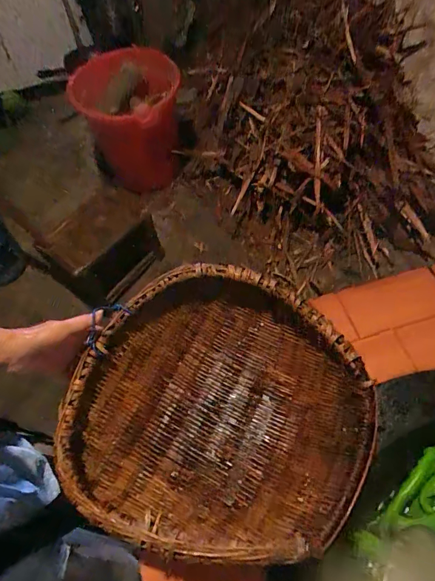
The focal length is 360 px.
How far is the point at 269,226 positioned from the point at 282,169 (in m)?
0.241

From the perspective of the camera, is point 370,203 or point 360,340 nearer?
point 360,340

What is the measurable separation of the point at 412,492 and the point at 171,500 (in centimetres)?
33.0

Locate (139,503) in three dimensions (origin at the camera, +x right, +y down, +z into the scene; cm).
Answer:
(-10.1, 27.4, 46.1)

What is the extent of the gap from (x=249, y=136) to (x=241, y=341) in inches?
36.14

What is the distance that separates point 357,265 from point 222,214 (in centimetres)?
56.9

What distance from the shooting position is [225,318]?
1.937ft

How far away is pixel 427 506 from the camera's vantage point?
19.35 inches

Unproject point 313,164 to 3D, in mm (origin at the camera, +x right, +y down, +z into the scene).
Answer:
(316, -414, 1196)

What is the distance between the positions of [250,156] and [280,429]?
1.043 metres

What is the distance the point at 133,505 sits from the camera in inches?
18.06

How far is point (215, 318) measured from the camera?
0.590 m

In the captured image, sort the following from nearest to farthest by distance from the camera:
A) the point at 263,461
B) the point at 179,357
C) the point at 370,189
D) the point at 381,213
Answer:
1. the point at 263,461
2. the point at 179,357
3. the point at 370,189
4. the point at 381,213

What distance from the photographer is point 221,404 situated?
55.7 cm

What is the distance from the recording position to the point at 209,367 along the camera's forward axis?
1.896ft

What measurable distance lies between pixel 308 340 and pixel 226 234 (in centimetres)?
105.8

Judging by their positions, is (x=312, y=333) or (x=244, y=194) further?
(x=244, y=194)

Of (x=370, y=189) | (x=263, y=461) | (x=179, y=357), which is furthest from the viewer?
(x=370, y=189)

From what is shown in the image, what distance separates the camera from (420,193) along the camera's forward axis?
126.0 centimetres

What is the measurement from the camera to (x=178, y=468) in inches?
19.70

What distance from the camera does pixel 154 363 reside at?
0.553 m

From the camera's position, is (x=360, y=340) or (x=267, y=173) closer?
(x=360, y=340)

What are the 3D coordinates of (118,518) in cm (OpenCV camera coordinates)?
(-12.4, 28.4, 44.8)
